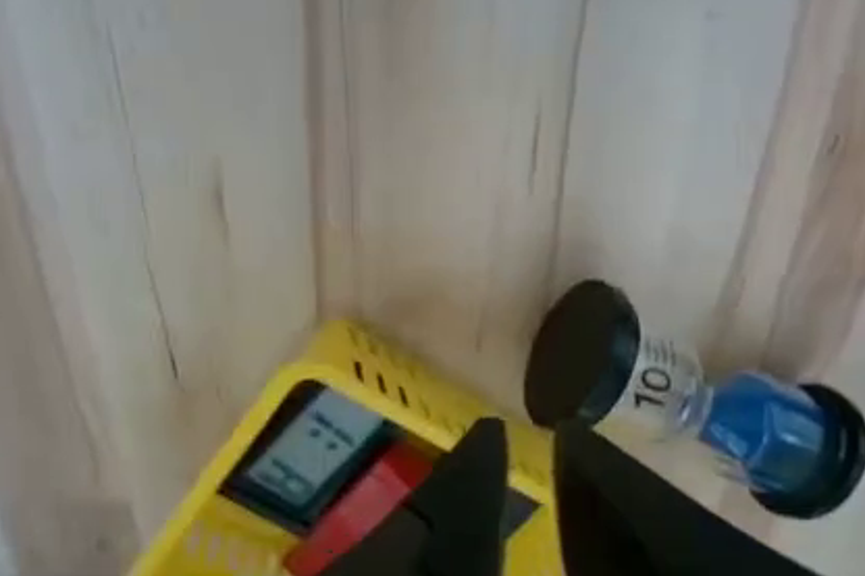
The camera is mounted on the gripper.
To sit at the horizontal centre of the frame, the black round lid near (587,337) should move left.
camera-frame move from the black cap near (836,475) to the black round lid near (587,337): 0.083 meters to the left, 0.043 meters up and 0.024 meters back
